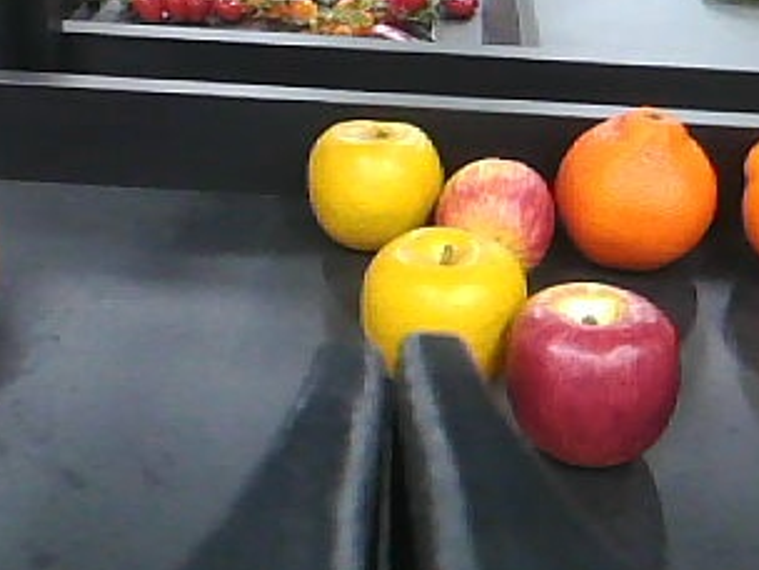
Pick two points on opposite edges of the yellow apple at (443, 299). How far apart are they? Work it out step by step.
Actual size ≈ 8.0 cm
Edge pixels: (360, 297), (525, 301)
Size in the image = √((525 − 360)² + (301 − 297)²) = 165 px
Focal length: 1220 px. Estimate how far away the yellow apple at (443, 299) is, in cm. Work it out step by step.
Distance = focal length × actual size ÷ size in the image = 1220 × 8.0 ÷ 165 = 59.2 cm
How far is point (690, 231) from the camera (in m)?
0.713
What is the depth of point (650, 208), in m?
0.703
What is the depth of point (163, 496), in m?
0.532
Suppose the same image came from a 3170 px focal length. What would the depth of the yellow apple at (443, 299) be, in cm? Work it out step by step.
Distance = focal length × actual size ÷ size in the image = 3170 × 8.0 ÷ 165 = 153.7 cm
